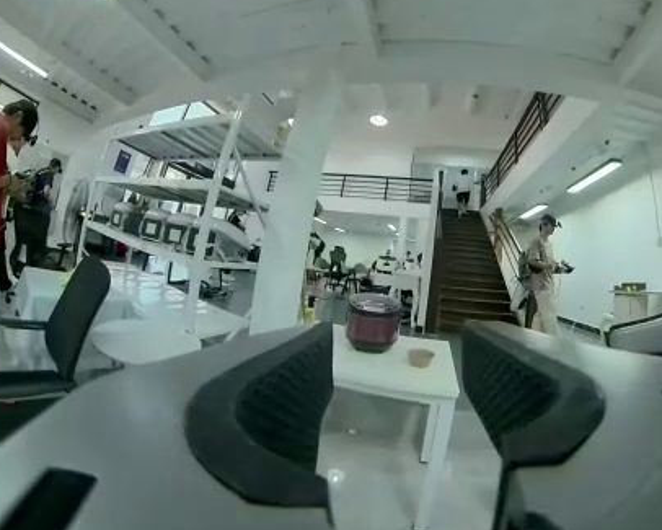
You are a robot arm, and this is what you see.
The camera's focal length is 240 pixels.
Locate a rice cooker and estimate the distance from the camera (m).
(374, 323), 1.0 m

